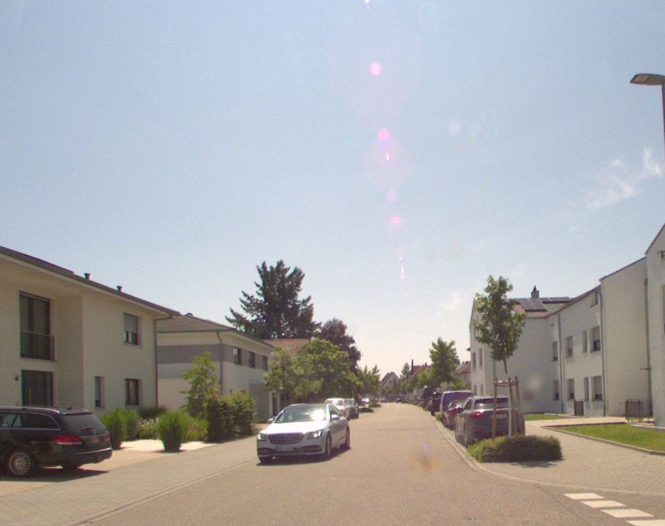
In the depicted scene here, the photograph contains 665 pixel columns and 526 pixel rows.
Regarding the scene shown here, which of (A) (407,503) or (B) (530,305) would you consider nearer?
(A) (407,503)

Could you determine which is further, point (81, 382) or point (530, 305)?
point (530, 305)

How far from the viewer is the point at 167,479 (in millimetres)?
12384

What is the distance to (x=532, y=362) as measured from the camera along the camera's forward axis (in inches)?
1649

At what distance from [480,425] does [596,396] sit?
64.2 ft

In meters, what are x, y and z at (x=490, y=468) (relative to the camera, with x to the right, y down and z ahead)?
(3.37, 4.25, 11.28)

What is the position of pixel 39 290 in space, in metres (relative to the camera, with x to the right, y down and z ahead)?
(-10.05, 1.16, 22.06)

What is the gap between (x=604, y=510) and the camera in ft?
21.1

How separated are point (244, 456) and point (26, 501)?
7870 mm

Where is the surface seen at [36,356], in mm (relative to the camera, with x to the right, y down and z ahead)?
(-10606, 3520, 22451)

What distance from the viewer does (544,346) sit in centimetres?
4206

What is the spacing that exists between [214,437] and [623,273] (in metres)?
23.0

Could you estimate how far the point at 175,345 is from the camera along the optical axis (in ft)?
132

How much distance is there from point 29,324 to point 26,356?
151 cm

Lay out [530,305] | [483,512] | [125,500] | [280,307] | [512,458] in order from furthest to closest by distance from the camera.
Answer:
1. [280,307]
2. [530,305]
3. [512,458]
4. [125,500]
5. [483,512]

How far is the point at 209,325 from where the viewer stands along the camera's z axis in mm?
42082

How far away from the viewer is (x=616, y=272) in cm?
3036

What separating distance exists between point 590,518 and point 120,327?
2346 cm

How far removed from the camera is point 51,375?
22.8 metres

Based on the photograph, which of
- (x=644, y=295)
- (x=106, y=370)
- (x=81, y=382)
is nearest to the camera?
(x=81, y=382)

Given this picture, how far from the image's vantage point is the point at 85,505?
944 centimetres

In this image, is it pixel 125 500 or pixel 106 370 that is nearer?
pixel 125 500

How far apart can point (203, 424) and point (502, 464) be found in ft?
55.3
